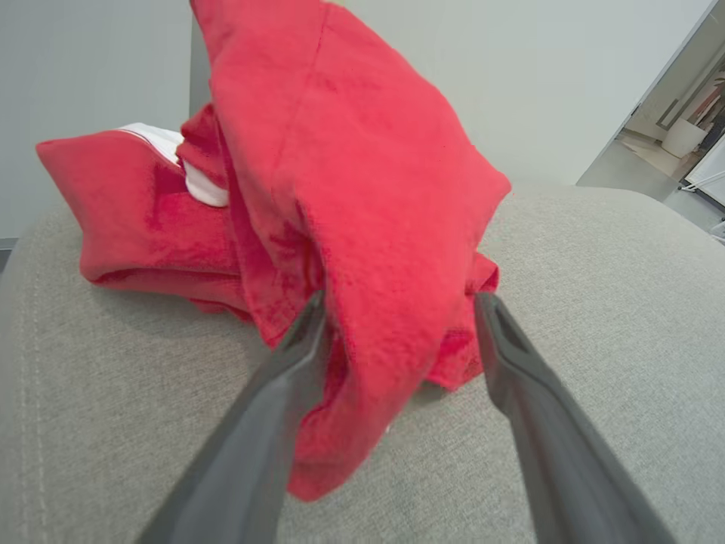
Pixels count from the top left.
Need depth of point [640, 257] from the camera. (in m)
0.429 m, roughly.
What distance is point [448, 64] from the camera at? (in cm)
Point [448, 64] sits about 60.9 cm away.
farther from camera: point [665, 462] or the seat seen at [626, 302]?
The more distant is the seat seen at [626, 302].
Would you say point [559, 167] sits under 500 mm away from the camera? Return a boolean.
false
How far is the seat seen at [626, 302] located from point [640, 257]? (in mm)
Somewhere around 142 mm.
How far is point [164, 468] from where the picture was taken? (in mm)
153 mm, roughly.
